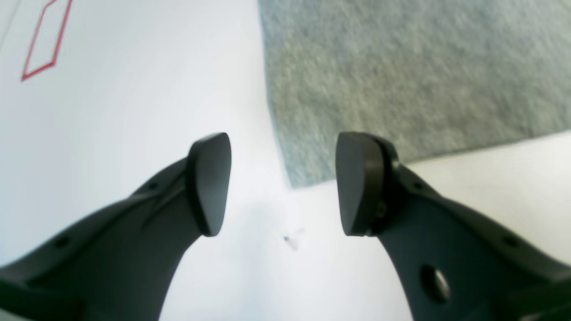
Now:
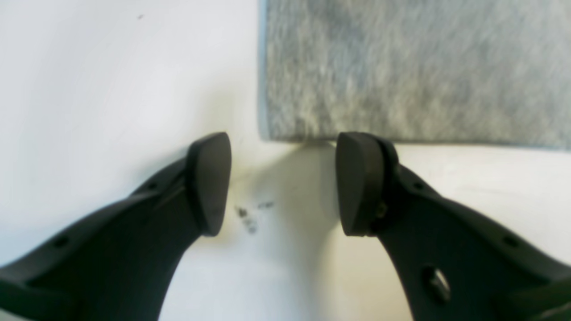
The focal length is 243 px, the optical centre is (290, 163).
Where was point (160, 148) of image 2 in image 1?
[232, 209]
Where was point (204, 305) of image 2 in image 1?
[276, 302]
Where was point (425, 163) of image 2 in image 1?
hidden
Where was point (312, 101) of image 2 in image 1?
[314, 158]
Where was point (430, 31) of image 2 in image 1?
[385, 87]
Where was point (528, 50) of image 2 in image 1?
[466, 75]
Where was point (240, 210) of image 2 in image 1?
[285, 238]
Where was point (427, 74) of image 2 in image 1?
[389, 118]
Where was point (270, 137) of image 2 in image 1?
[293, 188]
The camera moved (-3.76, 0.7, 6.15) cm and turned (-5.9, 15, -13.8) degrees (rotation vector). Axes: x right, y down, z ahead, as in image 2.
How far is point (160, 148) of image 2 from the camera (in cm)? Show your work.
Same point in image 1: (232, 209)
Lens distortion: small
Without the rotation = (232, 209) rotated by (5.9, -15, 13.8) degrees = (153, 162)
Shift in y = 162 − 148 = 14 px
Pixels from centre = 162 − 163 = -1 px
Depth = (focal length × move down − pixels from centre × move ahead) ÷ shift = (243 × 0.7 − (-1) × 6.15) ÷ 14 = (170.1 − (-6.15)) ÷ 14 = 176.25 ÷ 14 = 12.6 cm
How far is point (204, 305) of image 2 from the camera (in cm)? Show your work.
Same point in image 1: (276, 302)
Lens distortion: small
Without the rotation = (276, 302) rotated by (5.9, -15, 13.8) degrees = (182, 264)
Shift in y = 264 − 305 = -41 px
Pixels from centre = 264 − 163 = 101 px
Depth = (focal length × move down − pixels from centre × move ahead) ÷ shift = (243 × 0.7 − 101 × 6.15) ÷ (-41) = (170.1 − 621.15) ÷ (-41) = -451.05 ÷ (-41) = 11.0 cm
